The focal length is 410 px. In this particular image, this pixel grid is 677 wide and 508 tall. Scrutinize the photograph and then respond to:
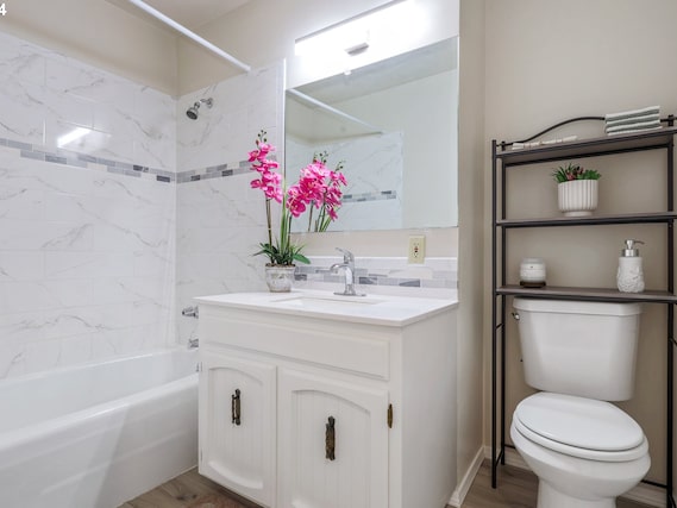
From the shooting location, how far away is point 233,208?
95.6 inches

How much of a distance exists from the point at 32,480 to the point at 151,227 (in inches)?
60.2

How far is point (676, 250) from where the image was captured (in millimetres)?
1574

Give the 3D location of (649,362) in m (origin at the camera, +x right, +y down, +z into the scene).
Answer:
(1.25, 0.44, 1.67)

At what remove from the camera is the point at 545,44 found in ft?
6.08

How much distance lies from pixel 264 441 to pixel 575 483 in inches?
39.9

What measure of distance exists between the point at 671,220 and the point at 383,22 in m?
1.44

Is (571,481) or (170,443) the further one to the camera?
(170,443)

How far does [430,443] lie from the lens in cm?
142

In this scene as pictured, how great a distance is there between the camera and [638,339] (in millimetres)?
1645

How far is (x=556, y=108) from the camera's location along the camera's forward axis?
1.83 meters

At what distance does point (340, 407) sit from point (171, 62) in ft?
8.23

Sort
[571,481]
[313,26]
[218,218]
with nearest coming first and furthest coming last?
[571,481], [313,26], [218,218]

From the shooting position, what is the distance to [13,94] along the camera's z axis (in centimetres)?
196

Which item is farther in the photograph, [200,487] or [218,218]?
[218,218]

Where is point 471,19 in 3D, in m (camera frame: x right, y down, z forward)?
(0.58, -1.03, 1.81)

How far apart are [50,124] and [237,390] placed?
1700mm

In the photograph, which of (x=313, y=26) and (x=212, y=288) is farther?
(x=212, y=288)

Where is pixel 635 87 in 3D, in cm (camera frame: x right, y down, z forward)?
(120, -67, 167)

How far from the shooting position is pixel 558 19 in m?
1.82

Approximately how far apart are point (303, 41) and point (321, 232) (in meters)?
0.99

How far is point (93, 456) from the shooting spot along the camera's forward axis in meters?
1.55

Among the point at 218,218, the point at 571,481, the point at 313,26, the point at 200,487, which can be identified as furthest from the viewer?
the point at 218,218
